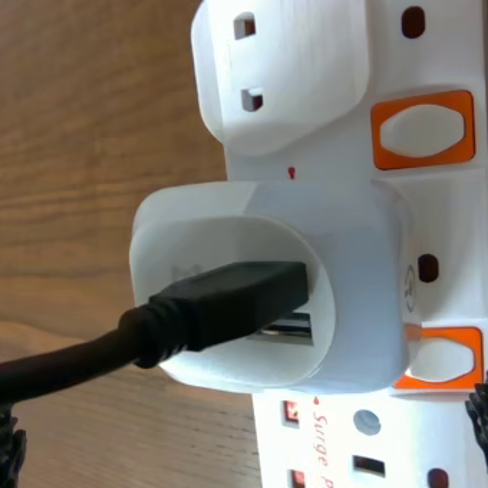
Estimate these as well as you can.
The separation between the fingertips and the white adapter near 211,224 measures 42mm.
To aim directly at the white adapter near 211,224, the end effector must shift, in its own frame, up.
